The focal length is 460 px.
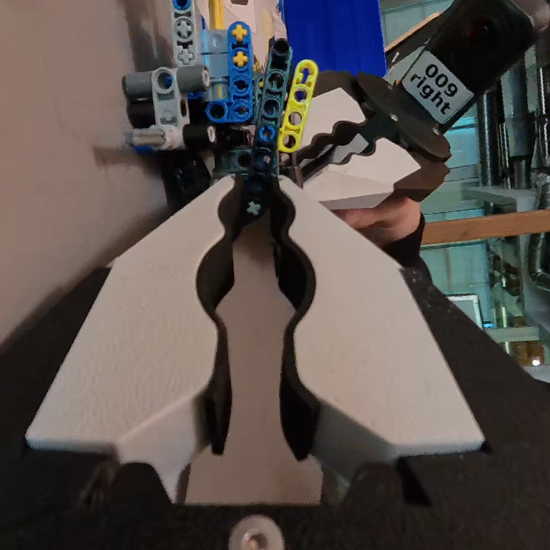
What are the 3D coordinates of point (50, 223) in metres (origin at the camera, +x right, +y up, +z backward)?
(-0.049, 0.012, -0.097)

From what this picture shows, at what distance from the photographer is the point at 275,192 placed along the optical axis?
0.12 meters

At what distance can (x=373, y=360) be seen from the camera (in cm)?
7.9

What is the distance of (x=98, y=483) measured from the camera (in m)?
0.06

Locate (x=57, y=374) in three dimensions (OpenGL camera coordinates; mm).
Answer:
(-35, -15, -75)

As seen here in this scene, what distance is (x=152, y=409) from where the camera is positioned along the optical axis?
0.229 ft

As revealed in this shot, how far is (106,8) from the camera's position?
0.406ft

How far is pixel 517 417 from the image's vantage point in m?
0.07

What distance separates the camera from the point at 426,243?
4037mm

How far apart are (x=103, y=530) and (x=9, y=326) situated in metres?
0.05

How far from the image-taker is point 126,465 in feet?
0.20

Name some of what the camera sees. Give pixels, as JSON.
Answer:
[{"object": "black beam", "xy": [254, 198]}]

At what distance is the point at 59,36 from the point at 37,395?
0.273 feet
